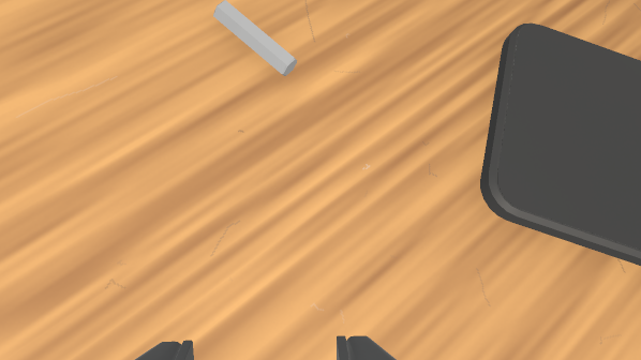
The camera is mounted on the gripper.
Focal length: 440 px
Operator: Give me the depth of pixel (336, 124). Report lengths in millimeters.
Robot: ~140 millimeters
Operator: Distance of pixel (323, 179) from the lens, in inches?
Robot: ~5.2 inches
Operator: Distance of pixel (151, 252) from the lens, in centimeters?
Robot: ~11.8 centimeters
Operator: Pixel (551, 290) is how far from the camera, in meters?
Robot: ~0.132 meters
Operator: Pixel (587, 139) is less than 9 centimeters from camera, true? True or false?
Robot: False
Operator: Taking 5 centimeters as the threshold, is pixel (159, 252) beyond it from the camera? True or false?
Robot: True
